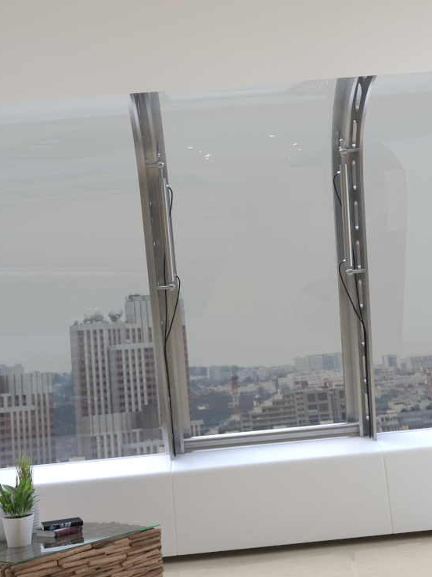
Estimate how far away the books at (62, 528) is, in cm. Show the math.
Opposite edges: (36, 531), (82, 525)
True size ≈ 26.8 cm
Apparent size = √((82 - 36)² + (531 - 525)²) = 46 px
Focal length ≈ 690 px
Distance from the camera = focal length × true size / apparent size = 690 × 26.8 / 46 = 402.0 cm
